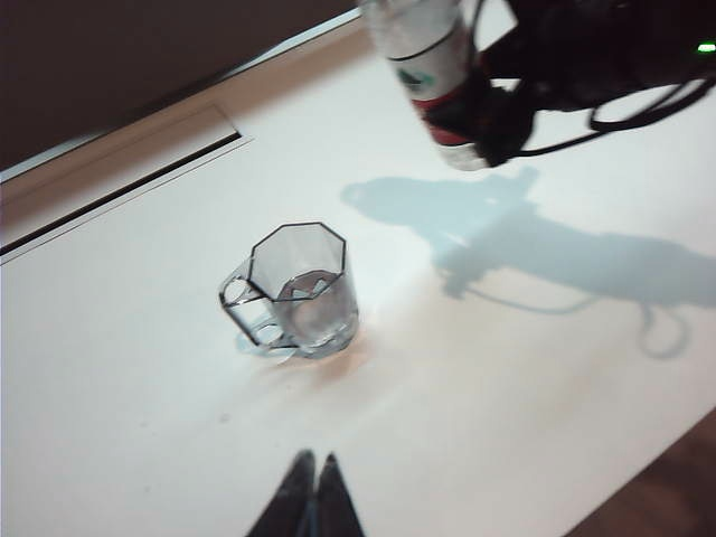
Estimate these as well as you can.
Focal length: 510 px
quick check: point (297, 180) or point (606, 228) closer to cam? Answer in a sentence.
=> Of point (297, 180) and point (606, 228), nearest the camera position is point (606, 228).
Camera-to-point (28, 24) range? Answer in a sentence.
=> Point (28, 24) is at a depth of 56.0 centimeters.
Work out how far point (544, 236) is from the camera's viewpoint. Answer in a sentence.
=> Seen from the camera, point (544, 236) lies at a depth of 50.4 centimeters.
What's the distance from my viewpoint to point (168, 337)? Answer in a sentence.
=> Seen from the camera, point (168, 337) lies at a depth of 49.4 centimeters.
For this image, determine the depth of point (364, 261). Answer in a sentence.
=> By my estimate, point (364, 261) is 51.6 centimeters from the camera.
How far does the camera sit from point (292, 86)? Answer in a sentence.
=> From where the picture was taken, point (292, 86) is about 72.1 centimeters away.
